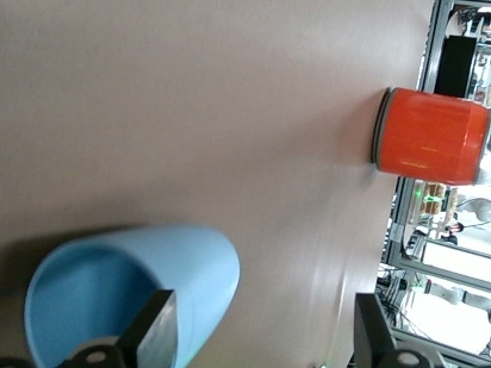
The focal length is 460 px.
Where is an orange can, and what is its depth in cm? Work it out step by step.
Pixel: (429, 137)
Endpoints: (421, 179), (438, 94)
Size in the image = sqrt((438 - 421)^2 + (179 - 94)^2) = 87 px
Real size ≈ 17.5 cm
Depth = focal length * real size / size in the image = 460 * 17.5 / 87 = 92.5 cm
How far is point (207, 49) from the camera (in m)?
0.31
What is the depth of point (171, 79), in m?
0.28
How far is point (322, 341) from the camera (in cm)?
88.8
